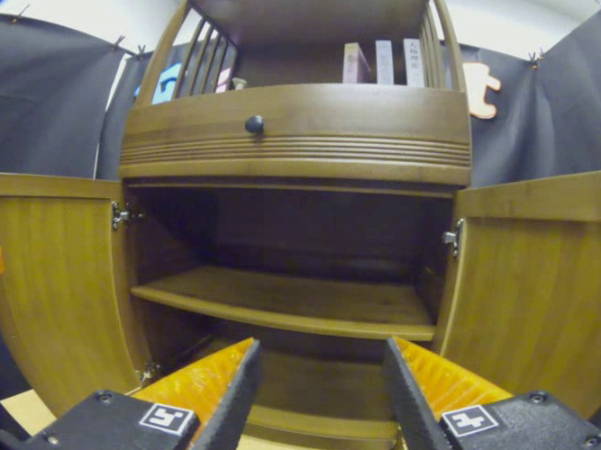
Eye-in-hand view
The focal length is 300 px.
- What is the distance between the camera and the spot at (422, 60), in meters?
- Maybe 0.545 meters.
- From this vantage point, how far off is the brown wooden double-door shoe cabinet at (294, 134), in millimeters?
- The brown wooden double-door shoe cabinet at (294, 134) sits about 360 millimeters away.
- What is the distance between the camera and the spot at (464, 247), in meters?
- The camera is 0.301 meters from the spot at (464, 247).
